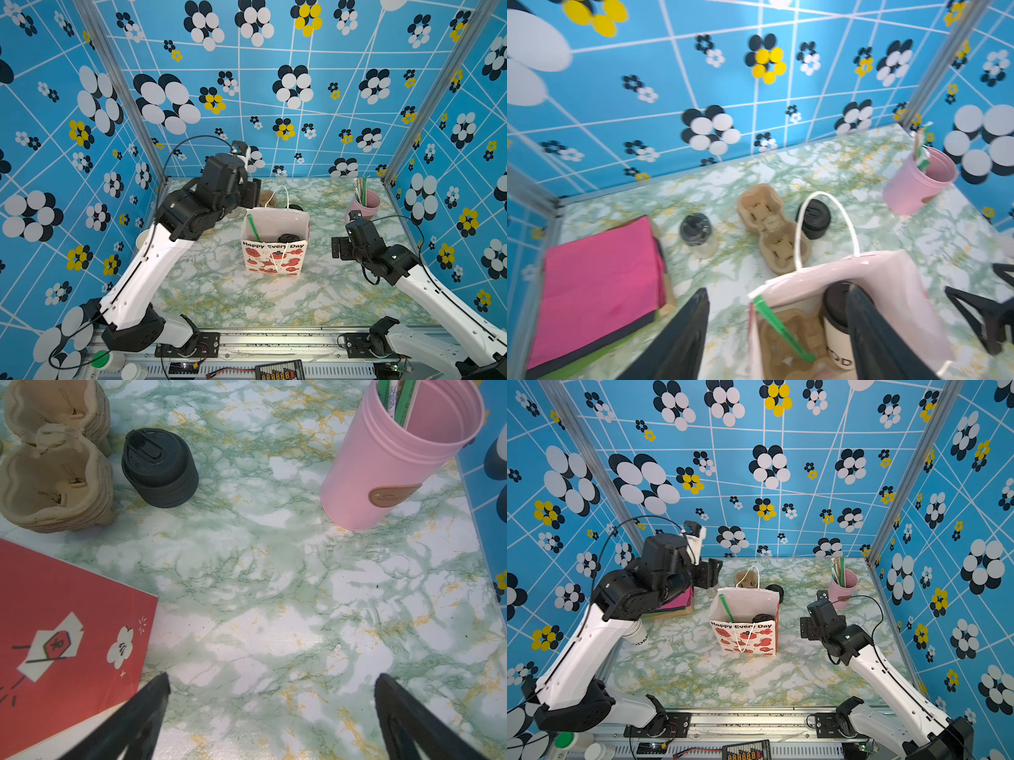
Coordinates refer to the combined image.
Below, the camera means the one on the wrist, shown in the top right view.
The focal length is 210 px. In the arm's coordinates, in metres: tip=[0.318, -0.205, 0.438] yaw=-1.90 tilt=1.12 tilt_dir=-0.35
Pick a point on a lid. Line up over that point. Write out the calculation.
Lid: pixel (834, 296)
Where the gripper would land: (763, 338)
Offset right in the image ≈ 0.119 m
Offset up in the image ≈ 0.049 m
Image right, in the arm's axes = (cos(yaw), sin(yaw)) = (cos(-1.90), sin(-1.90)) = (-0.323, -0.946)
Image up, in the arm's axes = (-sin(yaw), cos(yaw)) = (0.946, -0.323)
Move = offset right × image right + offset up × image up = 0.119 × (-0.323, -0.946) + 0.049 × (0.946, -0.323) = (0.008, -0.128) m
New position = tip + move = (0.318, -0.205) + (0.008, -0.128) = (0.326, -0.333) m
Length of the move = √(0.008² + (-0.128)²) = 0.128 m
Lined up before the move (within 0.02 m)? 0.128 ≥ 0.02, so no
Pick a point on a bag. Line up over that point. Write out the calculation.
Bag: pixel (897, 279)
Where the gripper would land: (763, 338)
Offset right in the image ≈ 0.184 m
Offset up in the image ≈ 0.055 m
Image right, in the arm's axes = (cos(yaw), sin(yaw)) = (cos(-1.90), sin(-1.90)) = (-0.323, -0.946)
Image up, in the arm's axes = (-sin(yaw), cos(yaw)) = (0.946, -0.323)
Move = offset right × image right + offset up × image up = 0.184 × (-0.323, -0.946) + 0.055 × (0.946, -0.323) = (-0.007, -0.192) m
New position = tip + move = (0.318, -0.205) + (-0.007, -0.192) = (0.311, -0.397) m
Length of the move = √((-0.007)² + (-0.192)²) = 0.192 m
Lined up before the move (within 0.02 m)? 0.192 ≥ 0.02, so no
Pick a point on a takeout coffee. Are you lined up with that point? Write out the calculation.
Takeout coffee: pixel (838, 331)
Where the gripper would land: (763, 338)
Offset right in the image ≈ 0.118 m
Offset up in the image ≈ 0.002 m
Image right, in the arm's axes = (cos(yaw), sin(yaw)) = (cos(-1.90), sin(-1.90)) = (-0.323, -0.946)
Image up, in the arm's axes = (-sin(yaw), cos(yaw)) = (0.946, -0.323)
Move = offset right × image right + offset up × image up = 0.118 × (-0.323, -0.946) + 0.002 × (0.946, -0.323) = (-0.036, -0.112) m
New position = tip + move = (0.318, -0.205) + (-0.036, -0.112) = (0.282, -0.317) m
Length of the move = √((-0.036)² + (-0.112)²) = 0.118 m
Lined up (within 0.02 m)? 0.118 ≥ 0.02, so no
